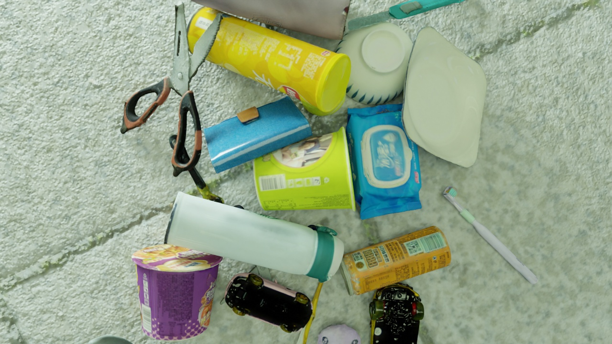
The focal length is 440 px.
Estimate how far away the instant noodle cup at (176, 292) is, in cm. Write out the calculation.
Opposite edges: (175, 245), (175, 340)
Physical size ~ 12.2 cm
Apparent size = 340 - 245 = 95 px
Depth = focal length * physical size / apparent size = 440 * 12.2 / 95 = 56.5 cm
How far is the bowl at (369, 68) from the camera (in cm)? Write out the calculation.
Opposite edges: (374, 24), (374, 105)
Physical size ~ 11.1 cm
Apparent size = 105 - 24 = 81 px
Depth = focal length * physical size / apparent size = 440 * 11.1 / 81 = 60.3 cm
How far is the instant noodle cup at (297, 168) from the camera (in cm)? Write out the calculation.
Opposite edges: (253, 168), (351, 168)
Physical size ~ 12.9 cm
Apparent size = 351 - 253 = 98 px
Depth = focal length * physical size / apparent size = 440 * 12.9 / 98 = 57.9 cm
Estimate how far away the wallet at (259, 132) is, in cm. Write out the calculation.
Opposite edges: (208, 152), (303, 114)
Physical size ~ 13.4 cm
Apparent size = sqrt((303 - 208)**2 + (152 - 114)**2) = 102 px
Depth = focal length * physical size / apparent size = 440 * 13.4 / 102 = 57.8 cm
